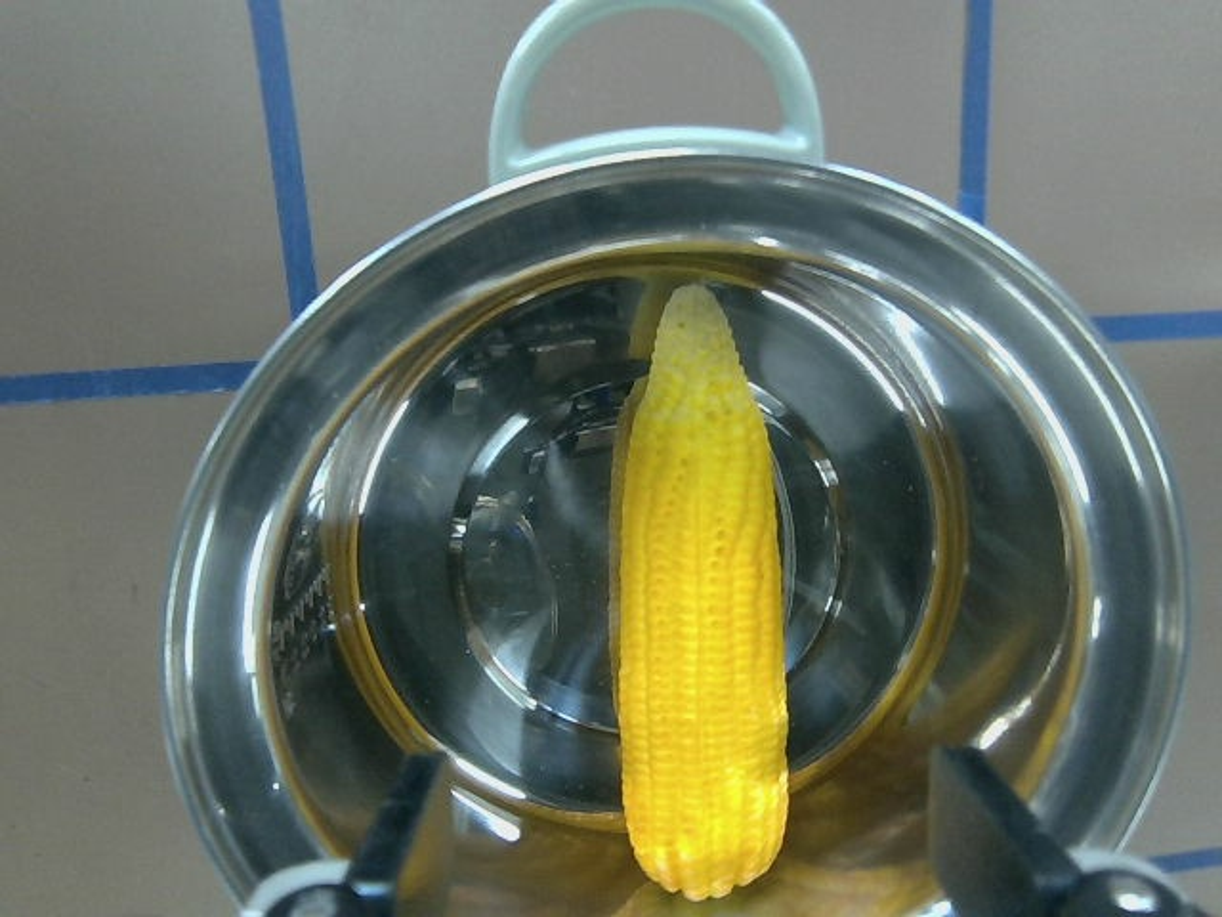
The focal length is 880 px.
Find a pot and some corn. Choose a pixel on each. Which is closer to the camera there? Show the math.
Pot: pixel (388, 577), depth ≈ 28.3 cm
Corn: pixel (697, 635), depth ≈ 24.2 cm
Compare the depths: 24.2 < 28.3
Closer to the camera: corn
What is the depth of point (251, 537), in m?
0.194
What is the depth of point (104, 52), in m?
0.285
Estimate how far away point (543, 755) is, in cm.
30.8
